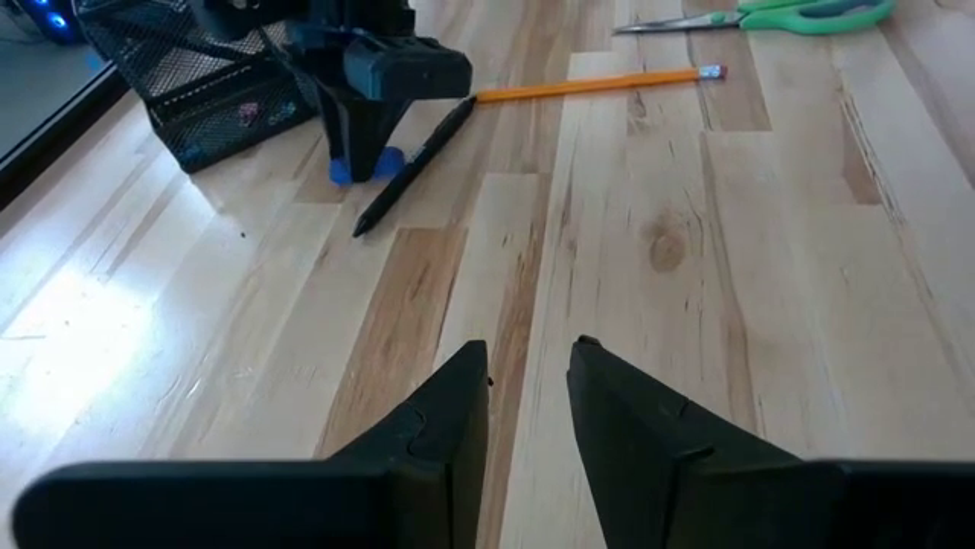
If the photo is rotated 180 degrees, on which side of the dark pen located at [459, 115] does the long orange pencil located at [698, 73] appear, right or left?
left
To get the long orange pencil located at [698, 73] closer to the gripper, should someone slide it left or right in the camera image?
left
